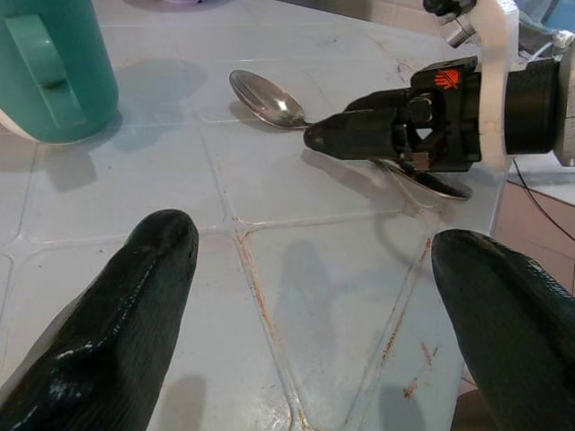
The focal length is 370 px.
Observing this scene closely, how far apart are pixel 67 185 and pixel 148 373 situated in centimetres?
18.7

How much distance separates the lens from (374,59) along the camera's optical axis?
36.9 cm

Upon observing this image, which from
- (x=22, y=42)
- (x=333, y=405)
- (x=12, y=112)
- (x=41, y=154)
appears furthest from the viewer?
(x=41, y=154)

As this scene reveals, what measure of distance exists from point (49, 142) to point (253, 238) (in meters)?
0.145

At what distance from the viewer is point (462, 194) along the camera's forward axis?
22.2 centimetres

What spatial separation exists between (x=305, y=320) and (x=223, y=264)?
0.050 metres

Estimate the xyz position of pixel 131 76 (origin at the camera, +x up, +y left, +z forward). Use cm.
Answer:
(12.1, 13.9, 31.8)

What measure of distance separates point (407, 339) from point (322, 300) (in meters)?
0.041

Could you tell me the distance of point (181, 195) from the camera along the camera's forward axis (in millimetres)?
214

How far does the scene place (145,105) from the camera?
283 mm

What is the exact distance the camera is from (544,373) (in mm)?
61

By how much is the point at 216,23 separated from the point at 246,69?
5.15 inches

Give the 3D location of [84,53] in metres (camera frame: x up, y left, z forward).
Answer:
(0.092, 0.117, 0.207)

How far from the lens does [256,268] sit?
7.15 inches

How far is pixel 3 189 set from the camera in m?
0.213

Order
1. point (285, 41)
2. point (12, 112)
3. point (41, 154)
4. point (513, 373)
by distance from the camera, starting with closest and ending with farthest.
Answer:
1. point (513, 373)
2. point (12, 112)
3. point (41, 154)
4. point (285, 41)

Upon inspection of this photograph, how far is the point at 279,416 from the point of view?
0.446 feet

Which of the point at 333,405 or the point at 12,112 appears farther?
the point at 12,112

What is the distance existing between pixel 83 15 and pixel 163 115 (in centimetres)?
8.5

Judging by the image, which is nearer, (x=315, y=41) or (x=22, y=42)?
(x=22, y=42)

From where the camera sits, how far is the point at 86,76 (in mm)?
213

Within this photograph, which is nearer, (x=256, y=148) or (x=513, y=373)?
(x=513, y=373)

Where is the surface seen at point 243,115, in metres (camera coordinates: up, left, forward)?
(0.076, 0.036, 0.277)
